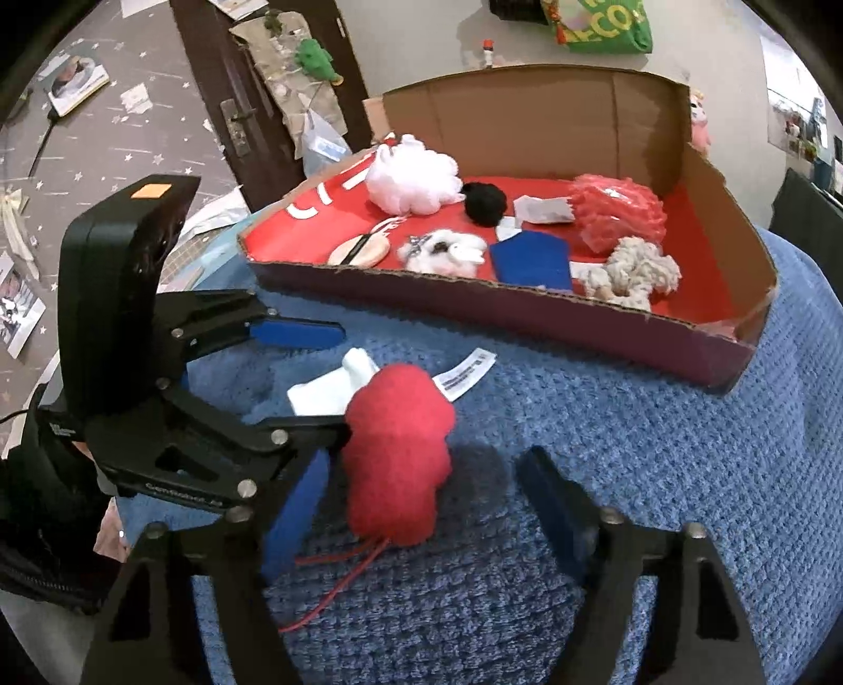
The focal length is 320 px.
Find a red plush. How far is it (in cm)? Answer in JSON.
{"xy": [396, 460], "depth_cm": 10.9}
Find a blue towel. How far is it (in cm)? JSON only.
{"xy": [472, 605], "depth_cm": 8.9}
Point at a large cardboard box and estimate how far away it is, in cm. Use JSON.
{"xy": [533, 122], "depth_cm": 25.5}
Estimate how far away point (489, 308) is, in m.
0.15
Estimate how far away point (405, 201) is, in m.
0.27
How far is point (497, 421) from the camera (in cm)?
13.6
